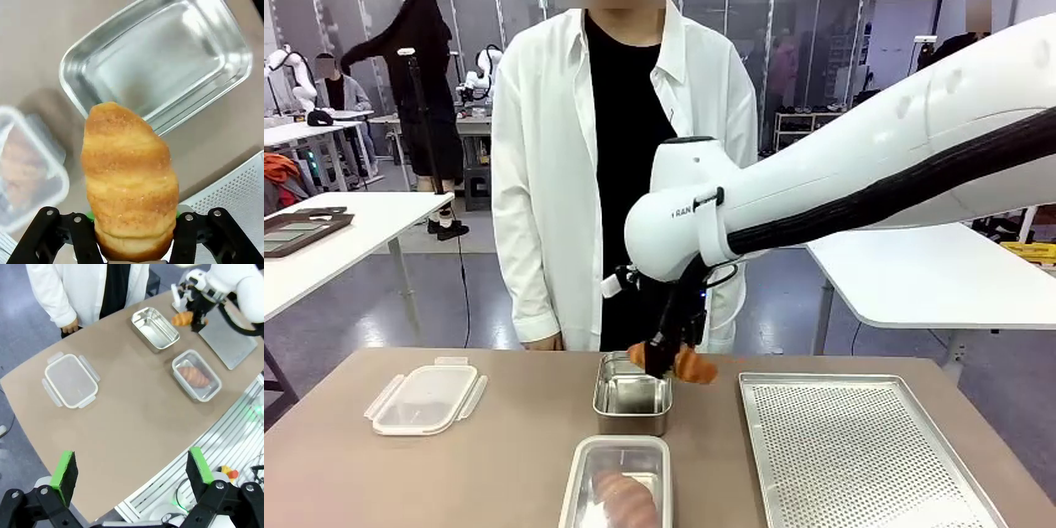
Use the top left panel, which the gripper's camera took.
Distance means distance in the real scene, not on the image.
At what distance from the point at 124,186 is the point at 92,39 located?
0.521 ft

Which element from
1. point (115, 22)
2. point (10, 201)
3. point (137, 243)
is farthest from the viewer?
point (10, 201)

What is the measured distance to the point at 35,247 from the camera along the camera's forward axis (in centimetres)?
7.4

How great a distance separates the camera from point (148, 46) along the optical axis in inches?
8.91

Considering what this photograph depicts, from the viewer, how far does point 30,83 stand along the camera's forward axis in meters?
0.24

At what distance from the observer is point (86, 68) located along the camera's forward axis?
0.753 ft

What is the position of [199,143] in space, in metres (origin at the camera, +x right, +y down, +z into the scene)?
(0.095, 0.016, 0.269)

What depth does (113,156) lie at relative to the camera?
0.289 feet

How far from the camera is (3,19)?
20.8 cm

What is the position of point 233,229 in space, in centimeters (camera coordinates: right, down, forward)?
(5.2, 5.0, 8.6)

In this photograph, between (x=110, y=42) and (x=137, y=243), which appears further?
(x=110, y=42)

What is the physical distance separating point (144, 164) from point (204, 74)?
0.622 ft

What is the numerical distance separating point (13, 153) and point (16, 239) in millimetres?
236

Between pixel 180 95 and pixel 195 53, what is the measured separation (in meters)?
0.06

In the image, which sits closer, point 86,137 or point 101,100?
point 86,137

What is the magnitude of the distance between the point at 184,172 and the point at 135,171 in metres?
0.21

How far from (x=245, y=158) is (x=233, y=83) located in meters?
0.15

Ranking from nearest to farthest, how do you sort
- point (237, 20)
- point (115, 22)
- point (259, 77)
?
point (115, 22)
point (237, 20)
point (259, 77)

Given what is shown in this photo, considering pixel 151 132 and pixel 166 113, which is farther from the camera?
pixel 166 113

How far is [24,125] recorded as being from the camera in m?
0.19

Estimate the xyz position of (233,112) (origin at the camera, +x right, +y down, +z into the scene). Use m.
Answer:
(0.141, -0.028, 0.255)

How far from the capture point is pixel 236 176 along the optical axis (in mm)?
286

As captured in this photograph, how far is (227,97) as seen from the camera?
24.9 centimetres
